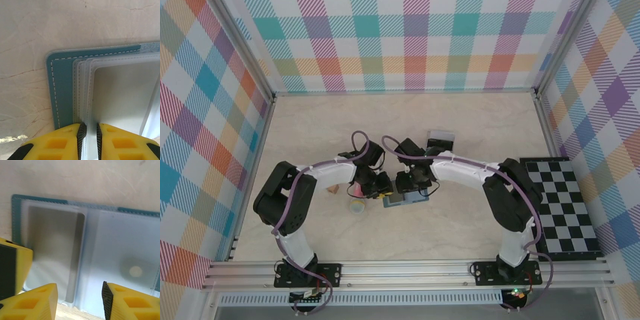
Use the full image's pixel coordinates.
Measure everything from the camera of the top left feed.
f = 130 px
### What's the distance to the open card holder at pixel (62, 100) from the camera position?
7.9 cm

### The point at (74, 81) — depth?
7.6 cm

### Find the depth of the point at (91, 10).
6.3 cm

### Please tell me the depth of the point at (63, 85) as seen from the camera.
7.5 cm

